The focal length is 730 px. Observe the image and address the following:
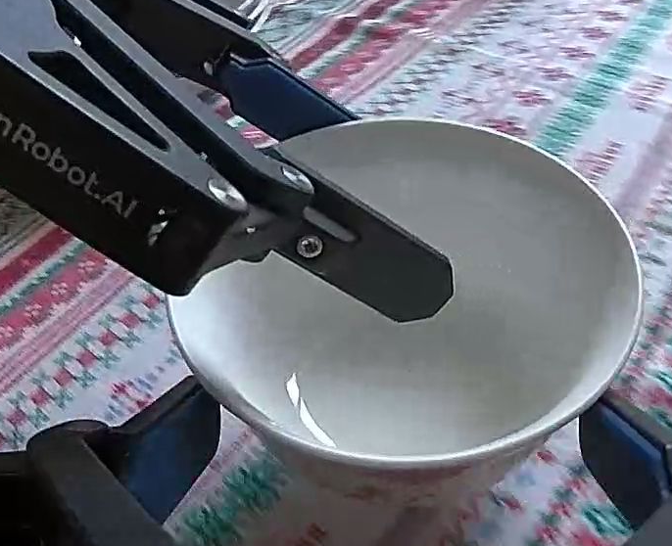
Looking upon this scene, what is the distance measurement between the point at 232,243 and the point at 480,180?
80 mm

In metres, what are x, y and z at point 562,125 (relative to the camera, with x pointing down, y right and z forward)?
(-0.067, 0.104, 0.319)

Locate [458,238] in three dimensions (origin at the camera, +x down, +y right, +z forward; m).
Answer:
(-0.008, 0.030, 0.178)

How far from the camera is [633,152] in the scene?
0.986 feet

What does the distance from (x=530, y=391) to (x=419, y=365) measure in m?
0.03

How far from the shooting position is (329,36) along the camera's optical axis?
0.40m

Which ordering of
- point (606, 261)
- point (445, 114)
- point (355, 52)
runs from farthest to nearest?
1. point (355, 52)
2. point (445, 114)
3. point (606, 261)

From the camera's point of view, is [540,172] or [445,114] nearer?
[540,172]

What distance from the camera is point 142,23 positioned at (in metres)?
0.18

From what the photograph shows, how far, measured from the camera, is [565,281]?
0.528 ft

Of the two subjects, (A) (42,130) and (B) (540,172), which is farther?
(B) (540,172)

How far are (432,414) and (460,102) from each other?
212 millimetres

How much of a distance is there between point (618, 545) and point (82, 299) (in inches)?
8.17

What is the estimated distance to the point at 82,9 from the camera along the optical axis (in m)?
0.13

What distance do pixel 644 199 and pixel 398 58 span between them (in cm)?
16.0

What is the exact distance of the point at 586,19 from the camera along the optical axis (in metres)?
0.39

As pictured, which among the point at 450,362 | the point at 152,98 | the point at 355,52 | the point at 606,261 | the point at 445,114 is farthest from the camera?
the point at 355,52

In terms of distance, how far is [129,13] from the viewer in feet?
0.59

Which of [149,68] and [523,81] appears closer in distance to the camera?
[149,68]

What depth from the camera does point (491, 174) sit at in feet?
0.57

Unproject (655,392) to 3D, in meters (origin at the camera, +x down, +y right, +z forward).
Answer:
(0.039, 0.100, 0.212)

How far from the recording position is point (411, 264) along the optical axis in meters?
0.14

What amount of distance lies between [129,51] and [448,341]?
0.10 m
